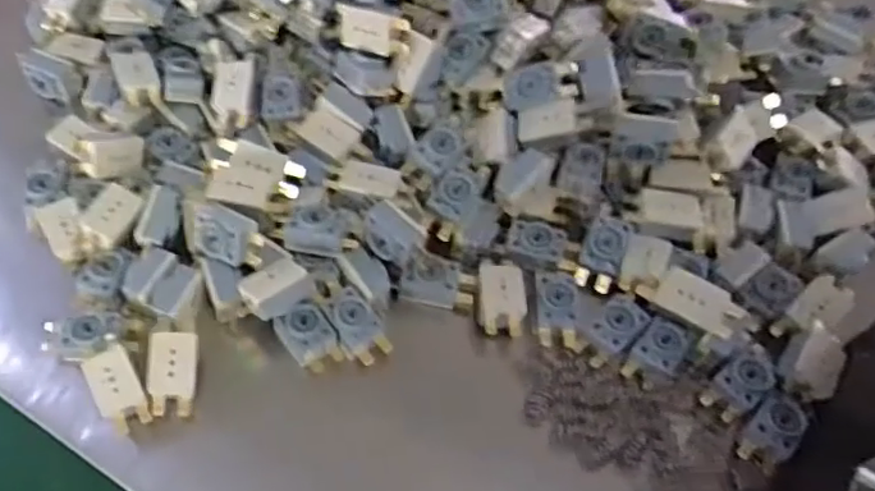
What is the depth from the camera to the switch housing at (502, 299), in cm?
46.4
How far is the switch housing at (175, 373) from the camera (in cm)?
44.4
